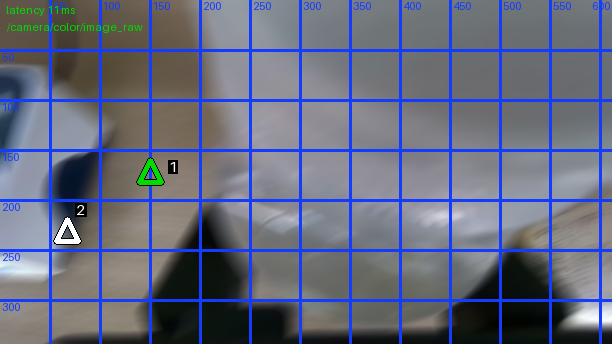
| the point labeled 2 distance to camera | 188 millimetres |
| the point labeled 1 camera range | 216 millimetres |
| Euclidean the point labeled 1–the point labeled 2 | 59 millimetres |
